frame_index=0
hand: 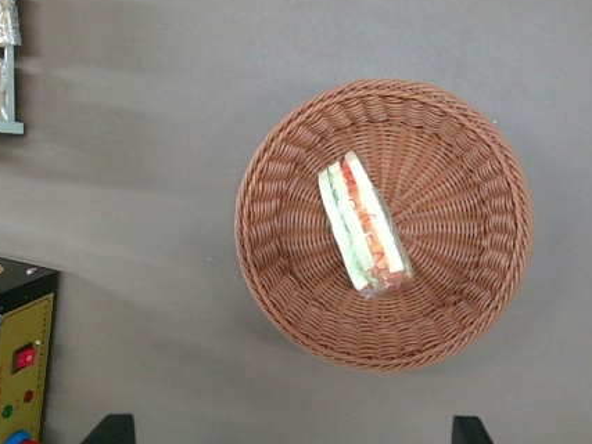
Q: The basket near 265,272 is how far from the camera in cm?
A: Roughly 56.8 centimeters
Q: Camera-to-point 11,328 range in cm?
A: Roughly 57.2 centimeters
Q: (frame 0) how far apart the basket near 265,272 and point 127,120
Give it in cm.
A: Roughly 22.8 centimeters
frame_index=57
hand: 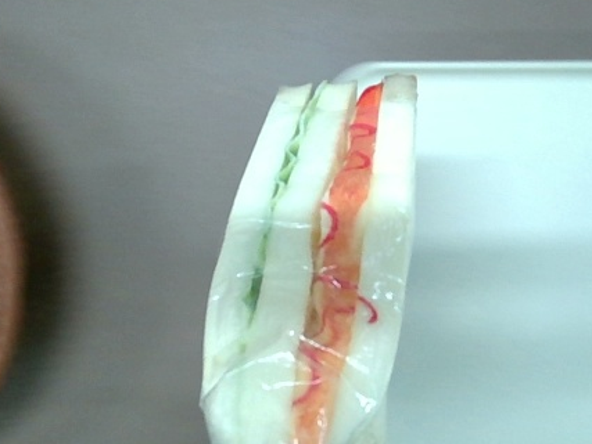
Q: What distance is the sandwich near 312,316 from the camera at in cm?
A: Roughly 12.4 centimeters
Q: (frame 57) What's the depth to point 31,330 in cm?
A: Roughly 36.4 centimeters
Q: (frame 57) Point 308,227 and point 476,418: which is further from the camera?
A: Point 476,418
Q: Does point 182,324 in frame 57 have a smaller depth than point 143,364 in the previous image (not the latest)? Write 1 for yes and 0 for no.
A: 1
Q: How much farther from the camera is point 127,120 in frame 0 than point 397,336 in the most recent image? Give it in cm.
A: 48.5 centimeters
